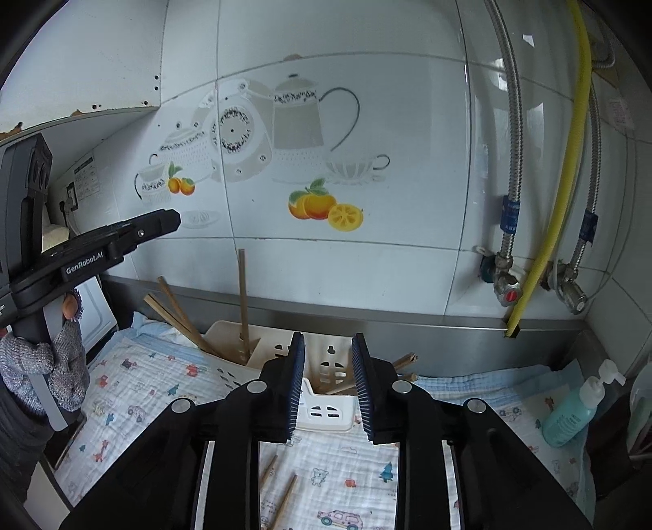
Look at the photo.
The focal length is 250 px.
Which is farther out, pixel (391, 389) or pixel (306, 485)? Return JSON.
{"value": "pixel (306, 485)"}
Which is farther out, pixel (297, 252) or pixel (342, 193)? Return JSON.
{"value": "pixel (297, 252)"}
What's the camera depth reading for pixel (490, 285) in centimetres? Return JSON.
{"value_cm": 30.9}
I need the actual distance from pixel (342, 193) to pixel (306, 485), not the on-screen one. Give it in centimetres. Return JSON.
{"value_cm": 37.7}
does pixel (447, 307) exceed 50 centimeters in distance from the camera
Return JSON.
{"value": false}
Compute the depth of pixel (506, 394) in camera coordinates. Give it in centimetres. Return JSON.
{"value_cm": 31.1}
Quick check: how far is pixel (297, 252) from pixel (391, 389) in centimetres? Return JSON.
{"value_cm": 29.5}
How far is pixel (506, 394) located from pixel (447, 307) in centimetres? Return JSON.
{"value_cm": 20.3}
